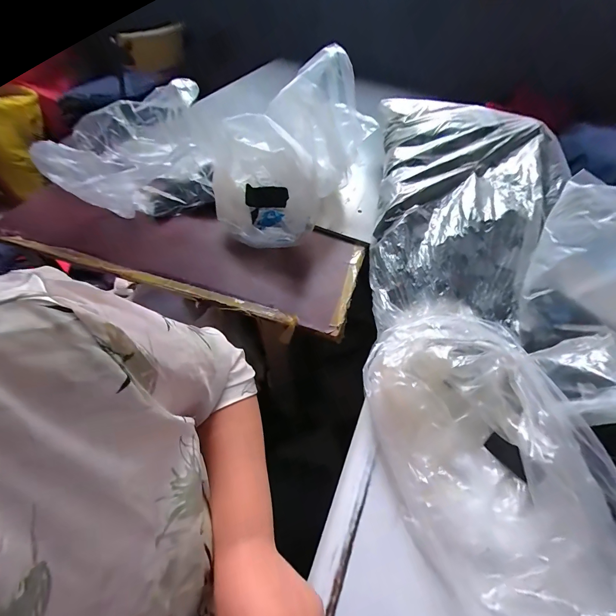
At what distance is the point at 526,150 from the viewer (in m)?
0.584

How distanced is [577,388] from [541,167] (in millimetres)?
447

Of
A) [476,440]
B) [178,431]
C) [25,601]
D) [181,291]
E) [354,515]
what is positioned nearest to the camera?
[25,601]

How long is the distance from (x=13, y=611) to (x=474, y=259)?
1.960 ft

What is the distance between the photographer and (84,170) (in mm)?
530

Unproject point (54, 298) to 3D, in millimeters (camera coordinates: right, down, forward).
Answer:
(-151, -6, 182)

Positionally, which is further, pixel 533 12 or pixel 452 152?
pixel 533 12

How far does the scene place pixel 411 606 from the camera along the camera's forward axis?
0.281 metres

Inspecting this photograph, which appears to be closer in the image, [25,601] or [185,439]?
[25,601]

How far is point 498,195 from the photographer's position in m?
0.547

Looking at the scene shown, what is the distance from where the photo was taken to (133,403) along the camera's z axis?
8.18 inches

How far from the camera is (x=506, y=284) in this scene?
48.7cm

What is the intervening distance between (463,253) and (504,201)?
0.131 m

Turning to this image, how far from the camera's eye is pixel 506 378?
39.9 centimetres

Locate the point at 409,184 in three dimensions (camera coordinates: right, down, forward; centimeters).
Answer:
(19.6, -24.0, 59.2)

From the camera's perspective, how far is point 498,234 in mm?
507

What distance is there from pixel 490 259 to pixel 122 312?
531 mm

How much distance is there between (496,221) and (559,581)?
0.465 m

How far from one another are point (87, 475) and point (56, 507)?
1.8 cm

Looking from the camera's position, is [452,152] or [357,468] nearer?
[357,468]

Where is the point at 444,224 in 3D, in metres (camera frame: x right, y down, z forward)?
(0.242, -0.149, 0.541)

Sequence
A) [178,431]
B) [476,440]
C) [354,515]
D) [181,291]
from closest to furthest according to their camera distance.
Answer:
[178,431] → [354,515] → [476,440] → [181,291]

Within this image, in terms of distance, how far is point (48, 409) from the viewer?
166 millimetres
